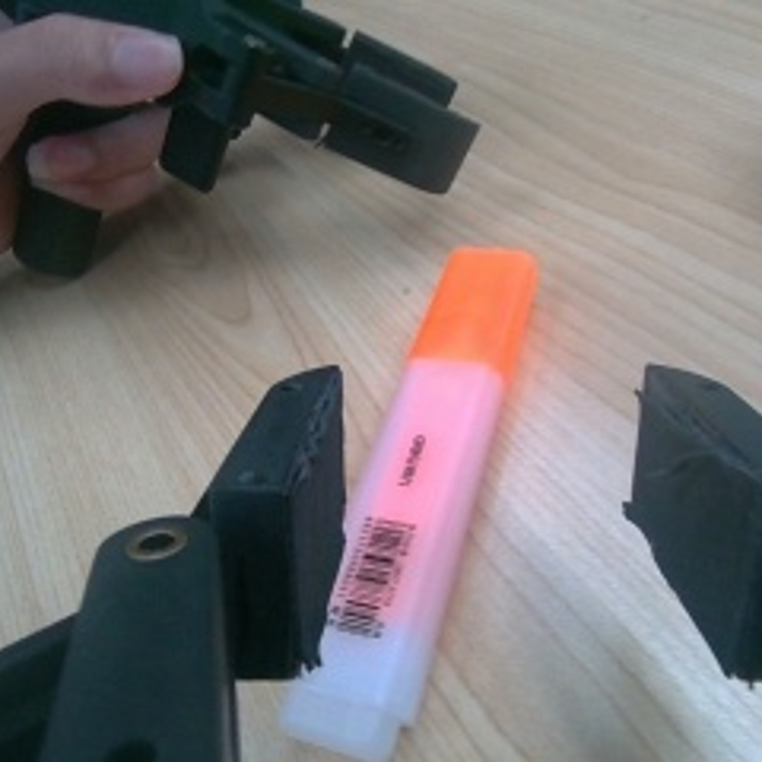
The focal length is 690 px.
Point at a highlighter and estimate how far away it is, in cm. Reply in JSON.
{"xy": [354, 703], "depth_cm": 11.7}
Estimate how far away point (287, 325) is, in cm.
20.2
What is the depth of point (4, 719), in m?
0.059
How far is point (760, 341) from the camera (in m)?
0.166
